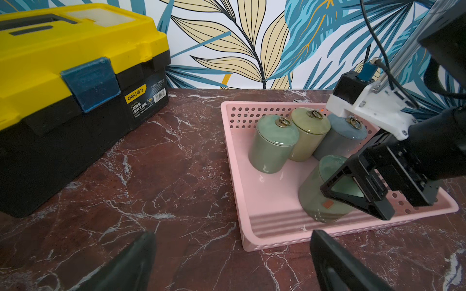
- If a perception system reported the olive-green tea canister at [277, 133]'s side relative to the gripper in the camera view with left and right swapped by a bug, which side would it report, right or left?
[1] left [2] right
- [1]
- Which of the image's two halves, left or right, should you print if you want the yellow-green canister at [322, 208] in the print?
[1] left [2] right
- [2]
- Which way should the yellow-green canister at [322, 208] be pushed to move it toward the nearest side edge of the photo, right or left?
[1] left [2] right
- [2]
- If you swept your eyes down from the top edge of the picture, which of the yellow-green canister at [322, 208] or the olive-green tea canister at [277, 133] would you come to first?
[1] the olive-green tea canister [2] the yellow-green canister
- [1]
